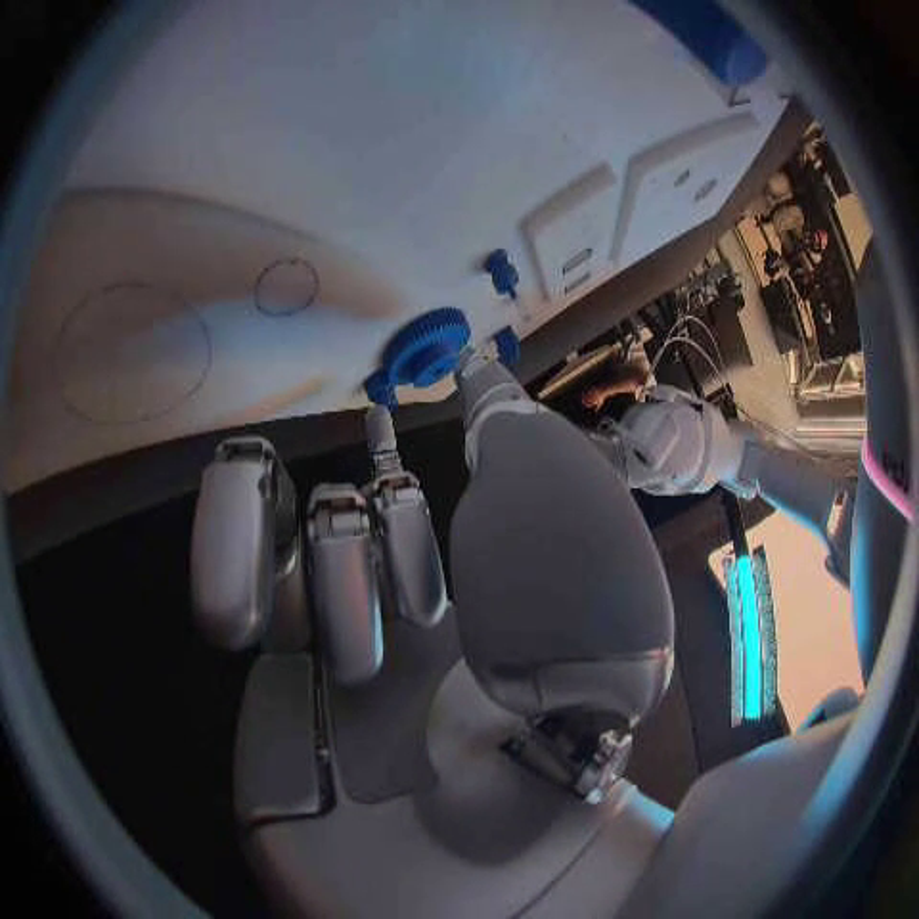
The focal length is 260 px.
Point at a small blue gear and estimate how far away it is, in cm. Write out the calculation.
Position in the image: (422, 353)
Opposite edges: (365, 387), (467, 324)
Span in the image = √((467 − 365)² + (387 − 324)²) = 120 px
Real span ≈ 7.6 cm
Distance from the camera = focal length × real span / span in the image = 260 × 7.6 / 120 = 16.5 cm
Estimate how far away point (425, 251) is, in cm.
9.4
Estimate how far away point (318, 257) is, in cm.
6.9
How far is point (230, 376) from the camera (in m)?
0.09
